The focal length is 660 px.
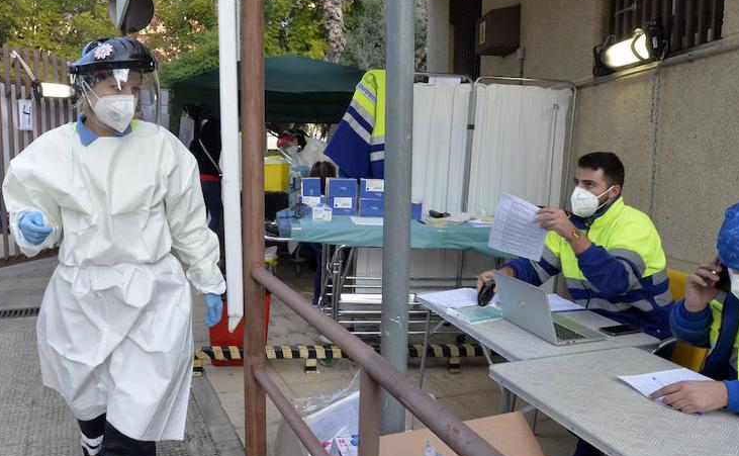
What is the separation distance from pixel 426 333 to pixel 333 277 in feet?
3.56

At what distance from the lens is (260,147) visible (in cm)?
251

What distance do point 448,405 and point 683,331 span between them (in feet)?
5.11

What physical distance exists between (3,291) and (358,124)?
3837 millimetres

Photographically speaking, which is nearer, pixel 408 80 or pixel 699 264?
pixel 408 80

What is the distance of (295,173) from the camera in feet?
22.6

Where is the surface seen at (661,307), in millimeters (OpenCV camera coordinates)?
(1294, 365, 3149)

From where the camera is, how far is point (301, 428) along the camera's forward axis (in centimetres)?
200

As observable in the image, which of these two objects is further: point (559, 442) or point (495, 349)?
point (559, 442)

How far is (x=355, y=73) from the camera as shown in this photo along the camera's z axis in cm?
886

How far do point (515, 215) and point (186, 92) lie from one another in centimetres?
627

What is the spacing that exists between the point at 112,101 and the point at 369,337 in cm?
335

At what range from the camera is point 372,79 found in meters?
5.00

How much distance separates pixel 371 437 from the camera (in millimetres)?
1575

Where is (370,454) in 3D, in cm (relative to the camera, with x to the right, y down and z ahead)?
(0, 54, 157)

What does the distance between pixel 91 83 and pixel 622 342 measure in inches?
89.1

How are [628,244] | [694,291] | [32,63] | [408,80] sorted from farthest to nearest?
[32,63] > [628,244] > [694,291] > [408,80]

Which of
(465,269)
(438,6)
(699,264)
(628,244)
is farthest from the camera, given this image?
(438,6)

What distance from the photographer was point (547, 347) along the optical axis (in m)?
2.62

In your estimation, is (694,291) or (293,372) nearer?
(694,291)

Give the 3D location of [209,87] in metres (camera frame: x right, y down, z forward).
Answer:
(-2.01, -1.76, 8.17)

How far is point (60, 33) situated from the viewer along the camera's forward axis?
24.8 metres

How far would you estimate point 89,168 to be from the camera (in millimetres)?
2125
